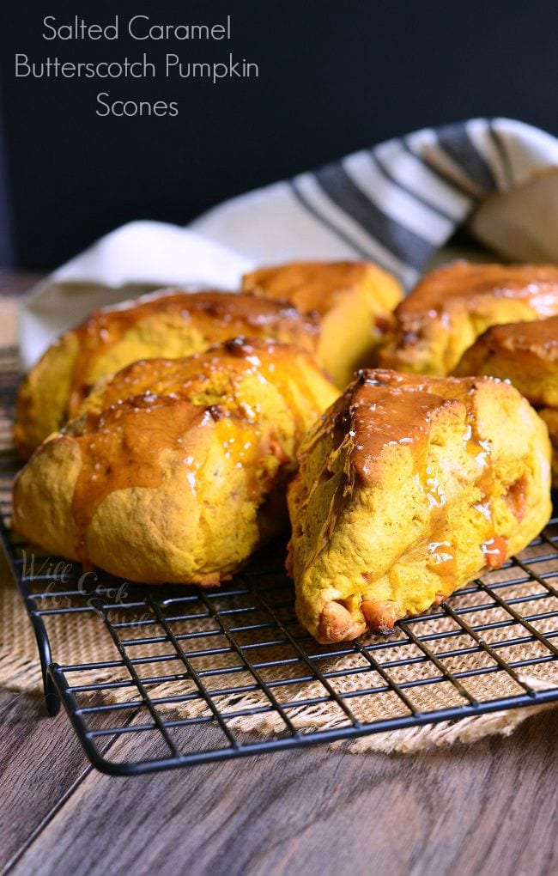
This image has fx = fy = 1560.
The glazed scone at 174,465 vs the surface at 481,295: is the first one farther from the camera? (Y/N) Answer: N
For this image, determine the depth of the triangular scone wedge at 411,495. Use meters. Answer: ~0.401m
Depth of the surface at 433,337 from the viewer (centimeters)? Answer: ~50.8cm
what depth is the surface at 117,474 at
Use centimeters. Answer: ~42.9cm
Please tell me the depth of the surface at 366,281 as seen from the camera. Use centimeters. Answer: ~56.1cm
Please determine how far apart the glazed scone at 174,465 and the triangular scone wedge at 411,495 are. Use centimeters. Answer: ~6.8cm
